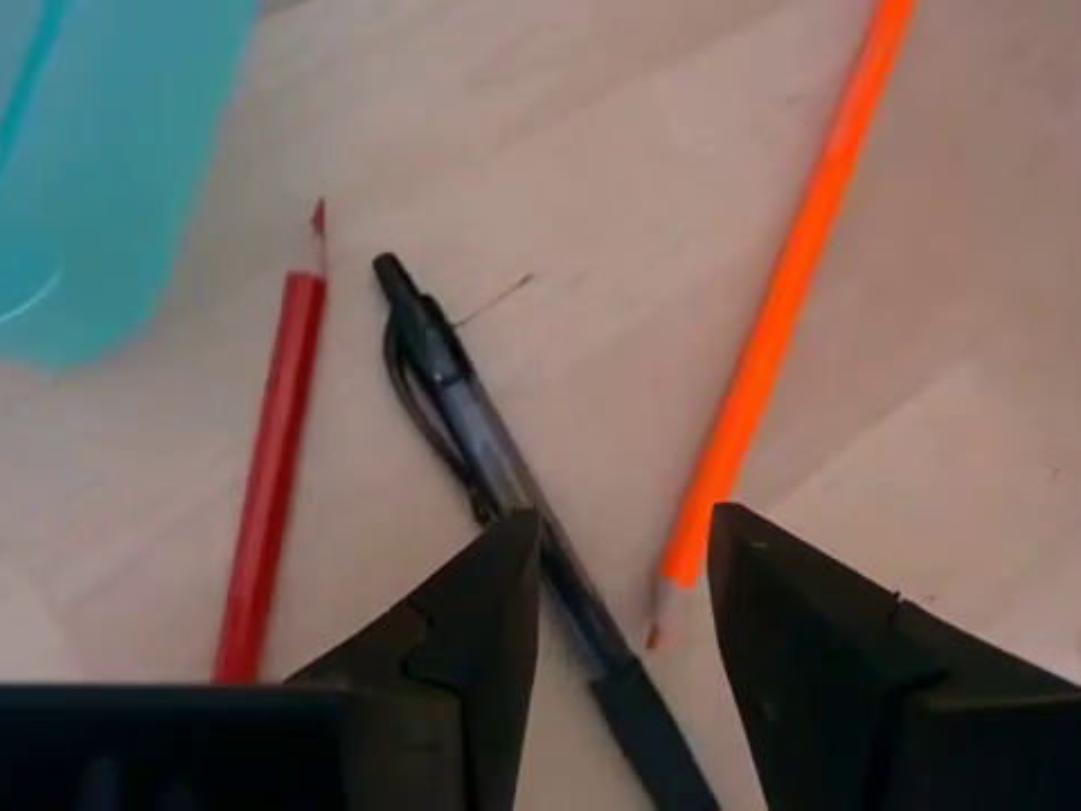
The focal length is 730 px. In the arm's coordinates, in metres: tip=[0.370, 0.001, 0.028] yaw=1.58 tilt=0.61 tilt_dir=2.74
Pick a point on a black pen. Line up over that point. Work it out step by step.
Black pen: at (478, 440)
Going straight down, the gripper lands at: (548, 546)
Gap right in the image: about -0.015 m
Gap up in the image: about 0.020 m
Image right, in the arm's axes = (cos(yaw), sin(yaw)) = (cos(1.58), sin(1.58)) = (-0.009, 1.000)
Image up, in the arm's axes = (-sin(yaw), cos(yaw)) = (-1.000, -0.009)
Move = gap right * image right + gap up * image up = -0.015 * (-0.009, 1.000) + 0.020 * (-1.000, -0.009) = (-0.020, -0.015) m
New position = tip + move = (0.370, 0.001) + (-0.020, -0.015) = (0.350, -0.014) m
Distance to move = sqrt((-0.020)^2 + (-0.015)^2) = 0.025 m
Already lined up (within 0.02 m)? 0.025 >= 0.02, so no
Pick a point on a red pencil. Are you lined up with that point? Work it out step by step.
Red pencil: at (271, 471)
Going straight down, the gripper lands at: (548, 546)
Gap right in the image: about -0.052 m
Gap up in the image: about 0.013 m
Image right, in the arm's axes = (cos(yaw), sin(yaw)) = (cos(1.58), sin(1.58)) = (-0.009, 1.000)
Image up, in the arm's axes = (-sin(yaw), cos(yaw)) = (-1.000, -0.009)
Move = gap right * image right + gap up * image up = -0.052 * (-0.009, 1.000) + 0.013 * (-1.000, -0.009) = (-0.013, -0.052) m
New position = tip + move = (0.370, 0.001) + (-0.013, -0.052) = (0.357, -0.051) m
Distance to move = sqrt((-0.013)^2 + (-0.052)^2) = 0.054 m
Lined up (within 0.02 m)? 0.054 >= 0.02, so no
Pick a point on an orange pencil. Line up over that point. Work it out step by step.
Orange pencil: at (787, 305)
Going straight down, the gripper lands at: (548, 546)
Gap right in the image: about 0.052 m
Gap up in the image: about 0.052 m
Image right, in the arm's axes = (cos(yaw), sin(yaw)) = (cos(1.58), sin(1.58)) = (-0.009, 1.000)
Image up, in the arm's axes = (-sin(yaw), cos(yaw)) = (-1.000, -0.009)
Move = gap right * image right + gap up * image up = 0.052 * (-0.009, 1.000) + 0.052 * (-1.000, -0.009) = (-0.052, 0.052) m
New position = tip + move = (0.370, 0.001) + (-0.052, 0.052) = (0.318, 0.053) m
Distance to move = sqrt((-0.052)^2 + 0.052^2) = 0.074 m
Already lined up (within 0.02 m)? 0.074 >= 0.02, so no
